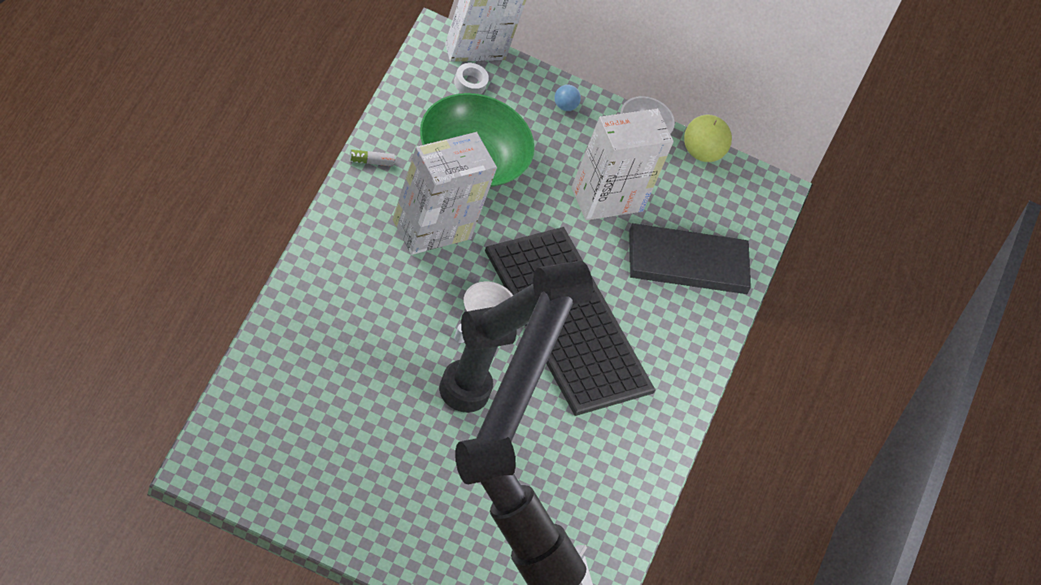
What is the true 3D distance from the box seen at (x=689, y=258) to the keyboard seen at (x=587, y=332) (metres)? No need to be exact. Just the number.
0.2
Tell me how far into the scene the box seen at (x=689, y=258) sits, measured from the camera. Report lengths in metres. No need to be exact. Just the number.
4.5
Which one's nearer, the keyboard seen at (x=587, y=332) or the surface at (x=67, y=59)?
keyboard seen at (x=587, y=332)
What's the distance to the surface at (x=334, y=39) from the camera position (metres)? No need to be exact. Just the number.
5.6
How much is the distance from the surface at (x=488, y=382) to the surface at (x=317, y=164) (metres)? No need to be exact. Just the number.
1.3
